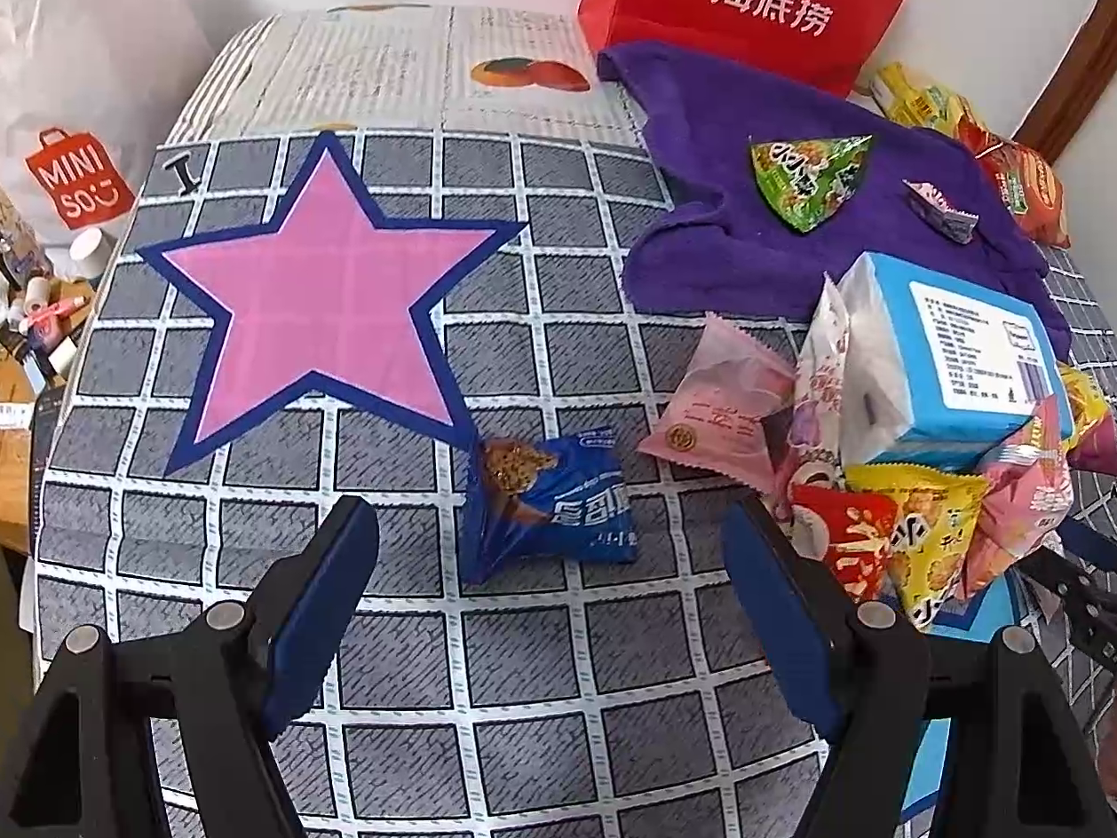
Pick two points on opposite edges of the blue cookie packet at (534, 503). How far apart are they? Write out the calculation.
True size ≈ 5.7 cm
Edges: (462, 514), (625, 491)
Size in the image = sqrt((625 - 462)^2 + (514 - 491)^2) = 165 px
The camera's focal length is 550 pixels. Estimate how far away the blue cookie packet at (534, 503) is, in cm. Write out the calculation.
Depth = focal length * true size / size in the image = 550 * 5.7 / 165 = 19.0 cm
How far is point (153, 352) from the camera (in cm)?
19.1
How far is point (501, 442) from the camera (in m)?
0.19
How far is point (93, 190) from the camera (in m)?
0.31
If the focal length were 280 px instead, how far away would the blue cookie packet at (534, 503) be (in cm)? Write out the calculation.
Depth = focal length * true size / size in the image = 280 * 5.7 / 165 = 9.7 cm
